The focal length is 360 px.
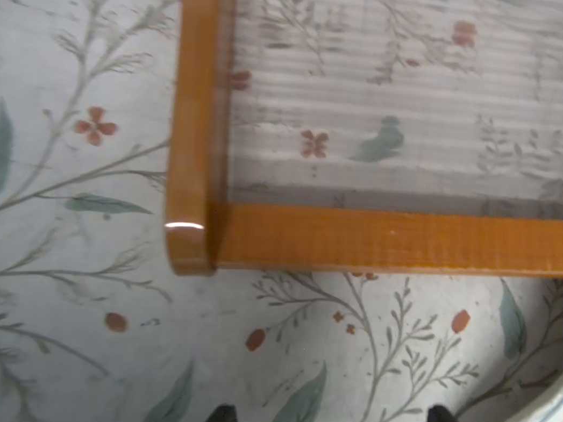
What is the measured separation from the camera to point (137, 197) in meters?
0.146

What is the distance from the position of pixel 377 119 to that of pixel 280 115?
0.136 ft

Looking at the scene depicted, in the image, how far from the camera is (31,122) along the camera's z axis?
14.9 centimetres

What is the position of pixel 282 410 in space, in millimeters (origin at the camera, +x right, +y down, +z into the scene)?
(1, 70, 135)

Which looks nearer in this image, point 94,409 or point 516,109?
point 94,409

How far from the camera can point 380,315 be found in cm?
14.0

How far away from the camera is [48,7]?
156mm

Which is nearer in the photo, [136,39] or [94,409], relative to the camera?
[94,409]

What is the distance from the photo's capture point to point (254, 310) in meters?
0.140

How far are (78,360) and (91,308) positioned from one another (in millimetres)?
17

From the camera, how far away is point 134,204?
0.145 metres

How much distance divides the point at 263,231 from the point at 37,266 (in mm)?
84

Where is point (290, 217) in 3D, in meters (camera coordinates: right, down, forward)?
(0.004, 0.002, 0.121)

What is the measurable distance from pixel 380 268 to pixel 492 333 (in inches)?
2.57

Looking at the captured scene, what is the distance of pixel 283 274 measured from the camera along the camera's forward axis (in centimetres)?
14.2

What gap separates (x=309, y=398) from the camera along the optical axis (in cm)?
13.6

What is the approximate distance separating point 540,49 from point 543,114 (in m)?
0.031

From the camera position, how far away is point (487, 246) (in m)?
0.121

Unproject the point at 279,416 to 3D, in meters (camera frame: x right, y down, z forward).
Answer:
(0.000, 0.072, 0.134)

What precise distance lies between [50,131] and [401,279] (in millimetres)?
145
